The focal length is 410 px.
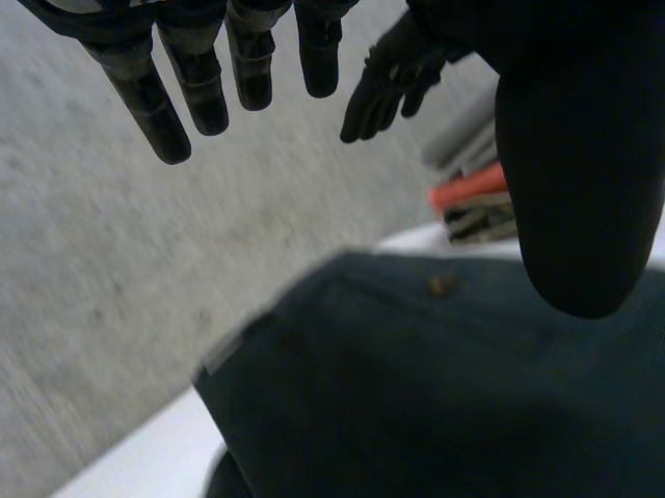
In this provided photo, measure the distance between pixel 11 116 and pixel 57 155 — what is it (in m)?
0.06

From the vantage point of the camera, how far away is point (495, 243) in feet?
1.70

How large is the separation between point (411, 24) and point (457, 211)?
372 millimetres

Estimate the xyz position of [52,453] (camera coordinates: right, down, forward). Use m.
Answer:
(-0.315, 0.226, 0.454)

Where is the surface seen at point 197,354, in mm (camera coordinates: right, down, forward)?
(-193, 145, 580)

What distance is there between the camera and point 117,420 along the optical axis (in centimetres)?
50.0

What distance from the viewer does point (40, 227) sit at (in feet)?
1.58

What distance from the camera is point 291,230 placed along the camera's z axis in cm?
73.0

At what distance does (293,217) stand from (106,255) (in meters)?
0.31

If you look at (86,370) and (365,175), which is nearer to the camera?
(86,370)

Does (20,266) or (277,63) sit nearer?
(20,266)

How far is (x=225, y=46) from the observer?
699mm

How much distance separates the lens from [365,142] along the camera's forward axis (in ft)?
2.97

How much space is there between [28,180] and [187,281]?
0.23m

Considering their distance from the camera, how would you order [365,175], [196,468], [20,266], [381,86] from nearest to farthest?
[381,86]
[196,468]
[20,266]
[365,175]

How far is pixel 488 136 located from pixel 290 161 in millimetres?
379

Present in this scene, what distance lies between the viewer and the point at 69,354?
1.574ft

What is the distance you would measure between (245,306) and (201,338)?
0.09 m

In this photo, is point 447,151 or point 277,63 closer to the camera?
point 447,151

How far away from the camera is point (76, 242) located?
1.659ft

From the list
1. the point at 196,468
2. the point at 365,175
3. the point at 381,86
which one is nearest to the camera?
the point at 381,86

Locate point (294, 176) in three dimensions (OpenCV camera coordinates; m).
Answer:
(-0.072, -0.140, 0.755)

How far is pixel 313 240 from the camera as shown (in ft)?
2.49
